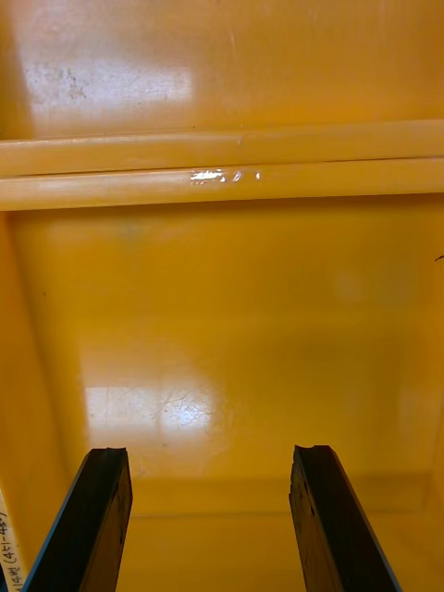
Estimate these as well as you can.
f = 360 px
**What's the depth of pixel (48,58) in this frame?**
20.3 centimetres

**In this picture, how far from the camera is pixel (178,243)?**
23.5 centimetres

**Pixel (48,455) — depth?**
27.5 centimetres

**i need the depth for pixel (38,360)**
26.2 centimetres

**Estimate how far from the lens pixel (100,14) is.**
19.6 centimetres

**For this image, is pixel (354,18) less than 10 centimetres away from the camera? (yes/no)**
no

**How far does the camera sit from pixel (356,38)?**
19.9 centimetres

